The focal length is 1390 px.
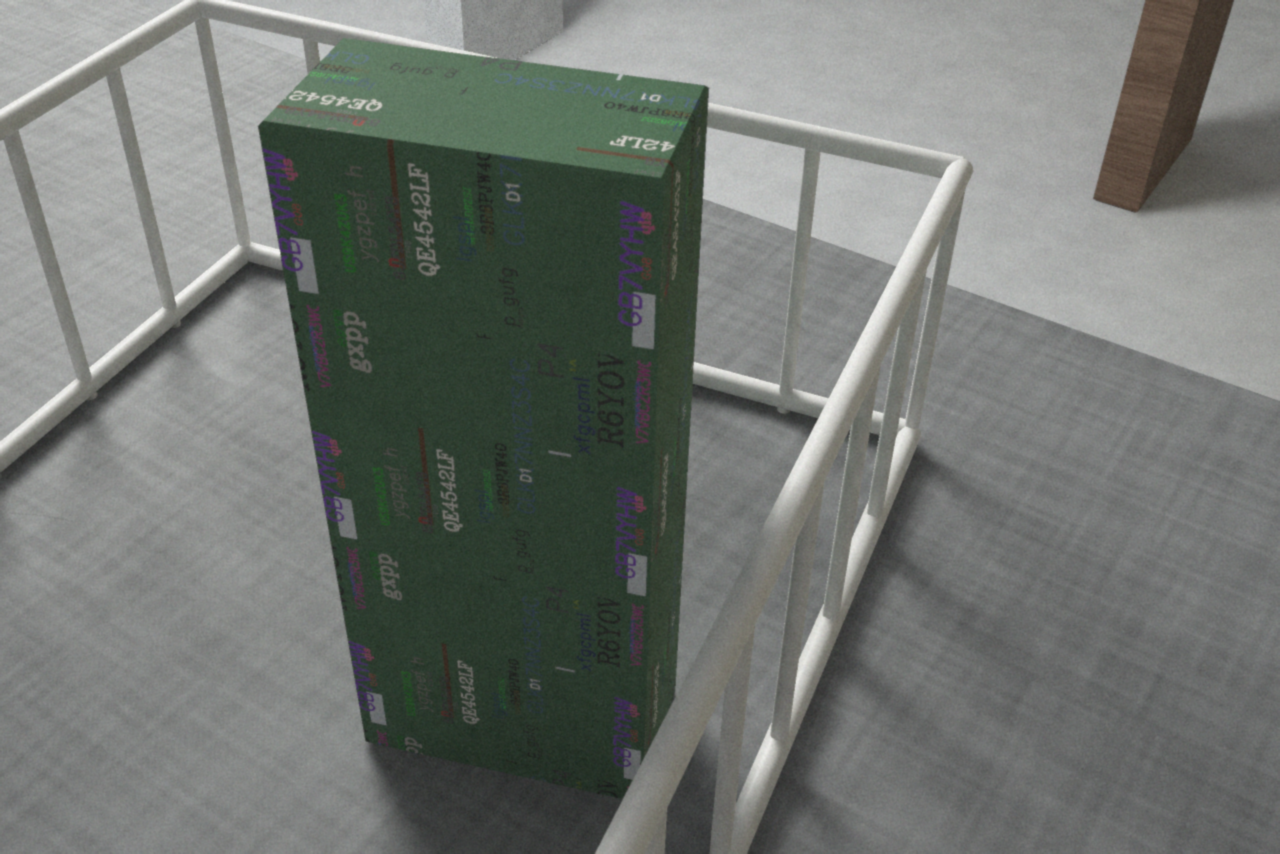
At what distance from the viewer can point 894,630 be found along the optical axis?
0.419 m

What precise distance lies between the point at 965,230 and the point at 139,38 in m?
1.512

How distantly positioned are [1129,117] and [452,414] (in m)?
1.716

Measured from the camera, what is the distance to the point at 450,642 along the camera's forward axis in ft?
1.135

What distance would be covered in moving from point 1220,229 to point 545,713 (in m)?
1.742

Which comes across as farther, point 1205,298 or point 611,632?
point 1205,298

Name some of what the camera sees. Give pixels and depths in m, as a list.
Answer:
- box (498, 392): 0.289 m

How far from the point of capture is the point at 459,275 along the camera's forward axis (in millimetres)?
272

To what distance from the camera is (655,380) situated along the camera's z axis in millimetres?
277

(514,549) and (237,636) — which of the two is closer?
(514,549)

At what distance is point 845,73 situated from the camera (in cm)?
219.9

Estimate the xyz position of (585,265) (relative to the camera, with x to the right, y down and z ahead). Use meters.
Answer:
(-0.010, -0.031, 0.263)

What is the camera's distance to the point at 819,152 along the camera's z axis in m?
0.430

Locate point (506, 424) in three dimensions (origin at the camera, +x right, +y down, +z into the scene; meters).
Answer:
(-0.028, -0.001, 0.294)

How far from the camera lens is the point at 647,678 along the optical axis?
0.337 metres

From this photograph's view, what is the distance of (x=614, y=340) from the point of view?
0.273 m

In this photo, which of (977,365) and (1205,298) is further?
(1205,298)

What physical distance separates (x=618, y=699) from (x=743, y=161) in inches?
66.95
